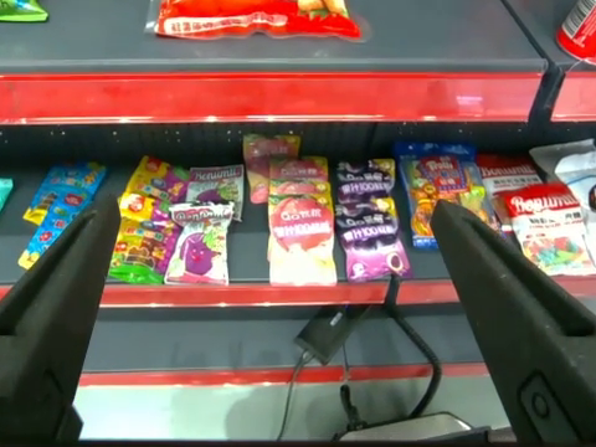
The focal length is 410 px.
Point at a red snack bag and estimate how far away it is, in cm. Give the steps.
Location: (194, 19)
Endpoints: (159, 18), (352, 19)
Apparent span = √((352 - 159)² + (19 - 18)²) = 193 px
True span ≈ 16.6 cm
Distance from the camera = focal length · true span / apparent span = 410 · 16.6 / 193 = 35.3 cm
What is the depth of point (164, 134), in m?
0.783
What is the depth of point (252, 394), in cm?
98.8
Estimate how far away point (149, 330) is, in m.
1.006
